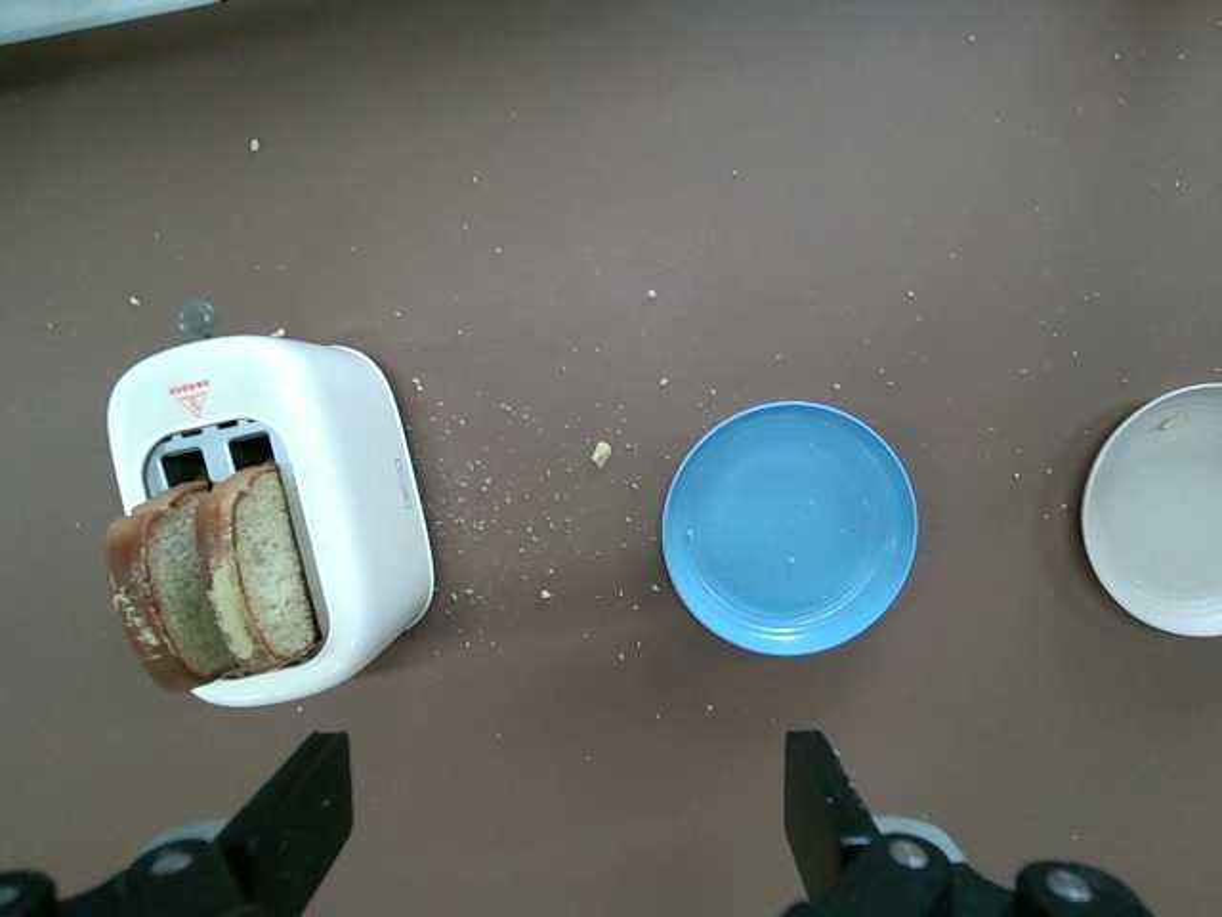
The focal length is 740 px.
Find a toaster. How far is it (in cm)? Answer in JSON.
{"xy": [218, 405], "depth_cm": 42.8}
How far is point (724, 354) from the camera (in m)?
0.583
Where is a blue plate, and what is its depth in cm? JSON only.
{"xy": [791, 505], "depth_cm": 58.5}
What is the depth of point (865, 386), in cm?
58.4
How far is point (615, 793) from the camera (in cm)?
61.1
